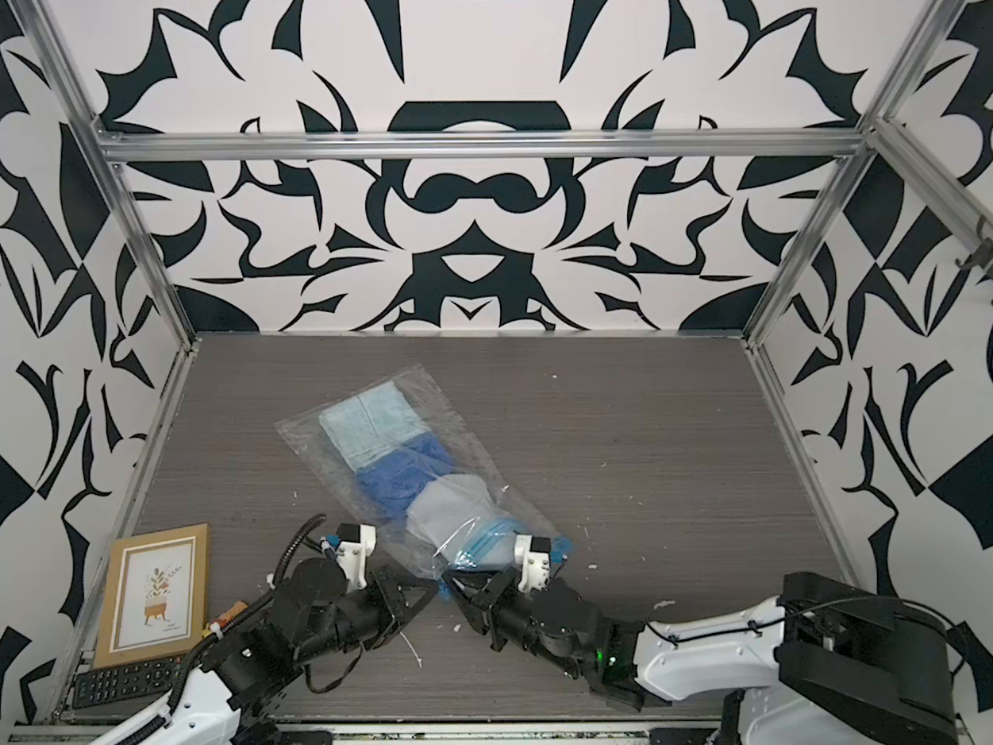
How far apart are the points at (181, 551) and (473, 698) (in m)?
0.49
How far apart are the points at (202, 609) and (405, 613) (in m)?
0.34
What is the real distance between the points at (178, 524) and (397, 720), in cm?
44.9
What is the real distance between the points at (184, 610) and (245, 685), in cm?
34.0
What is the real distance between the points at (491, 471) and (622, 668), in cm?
43.5
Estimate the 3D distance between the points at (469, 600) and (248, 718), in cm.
28.0
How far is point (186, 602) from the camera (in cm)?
87.2
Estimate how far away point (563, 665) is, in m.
0.67
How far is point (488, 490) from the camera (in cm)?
95.2
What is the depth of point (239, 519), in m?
0.97
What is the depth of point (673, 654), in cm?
57.9
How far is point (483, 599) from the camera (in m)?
0.71
